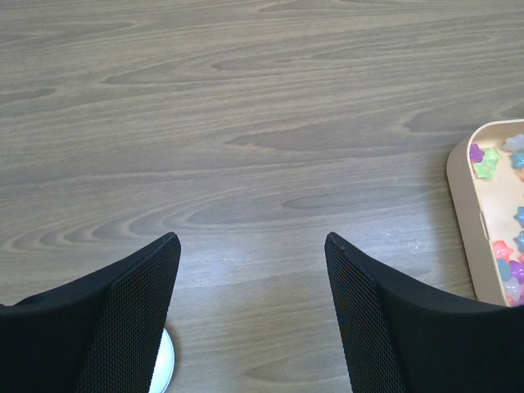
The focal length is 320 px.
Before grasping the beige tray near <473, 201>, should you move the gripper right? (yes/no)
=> Yes
